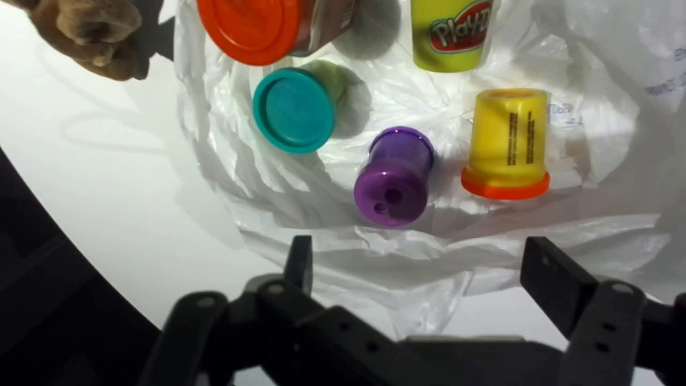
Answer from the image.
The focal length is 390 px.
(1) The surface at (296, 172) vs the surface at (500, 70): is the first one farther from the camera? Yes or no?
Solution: yes
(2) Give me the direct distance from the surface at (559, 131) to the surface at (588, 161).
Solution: 2.6 centimetres
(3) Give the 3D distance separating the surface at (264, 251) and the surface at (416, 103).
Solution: 13.6 centimetres
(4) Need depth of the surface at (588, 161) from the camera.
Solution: 24.2 centimetres
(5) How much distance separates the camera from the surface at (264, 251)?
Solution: 23.7 centimetres
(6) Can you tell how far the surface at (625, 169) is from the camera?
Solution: 23.3 centimetres
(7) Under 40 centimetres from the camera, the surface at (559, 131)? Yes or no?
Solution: yes
